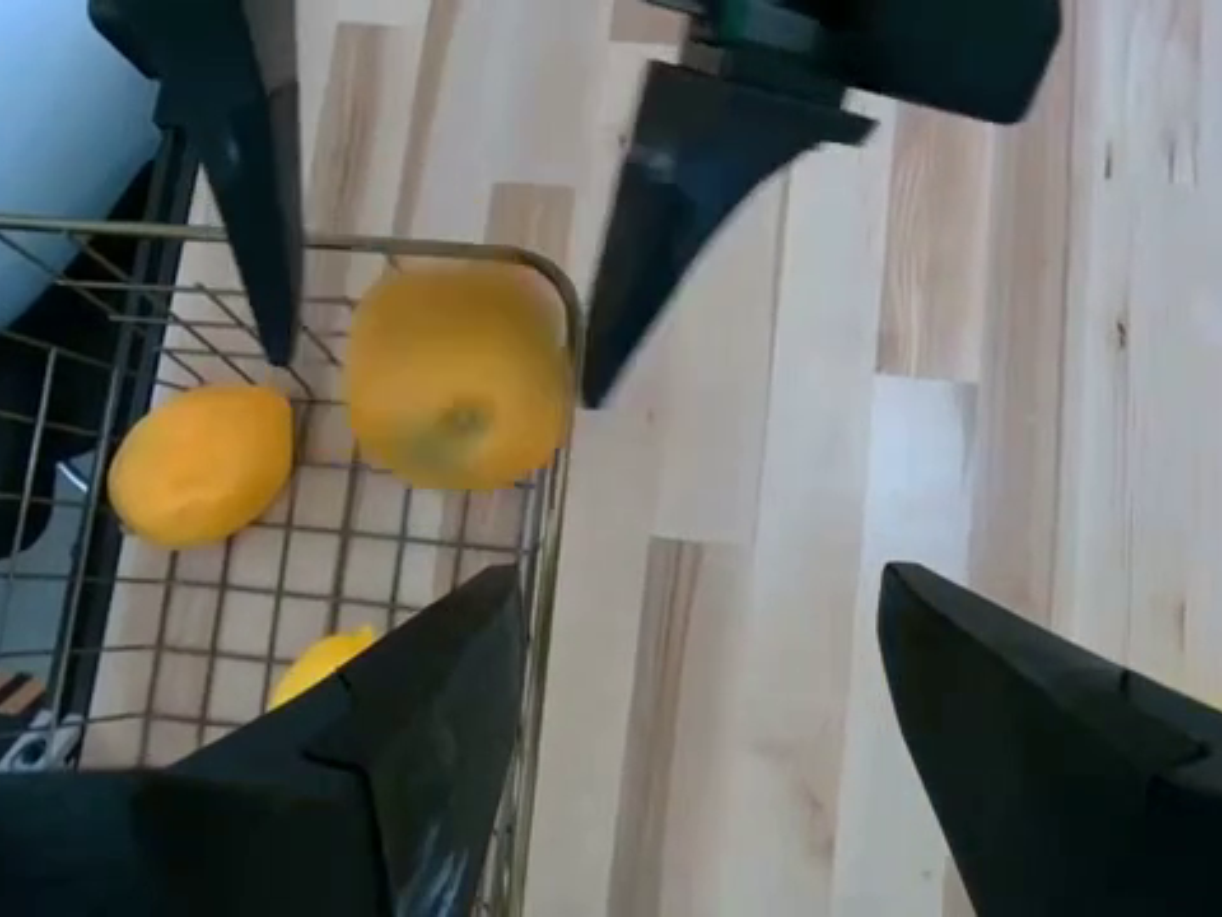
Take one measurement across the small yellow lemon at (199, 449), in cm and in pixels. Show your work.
Real size ≈ 6.1 cm
Edges: (199, 388), (199, 543)
Apparent size = 543 - 388 = 155 px
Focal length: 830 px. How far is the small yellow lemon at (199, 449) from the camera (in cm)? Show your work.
Distance from the camera = focal length · real size / apparent size = 830 · 6.1 / 155 = 32.7 cm
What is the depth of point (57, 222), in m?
0.272
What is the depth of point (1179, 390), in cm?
34.5
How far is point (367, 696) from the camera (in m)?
0.069
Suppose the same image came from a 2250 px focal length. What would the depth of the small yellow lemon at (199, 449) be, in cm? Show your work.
Distance from the camera = focal length · real size / apparent size = 2250 · 6.1 / 155 = 88.5 cm
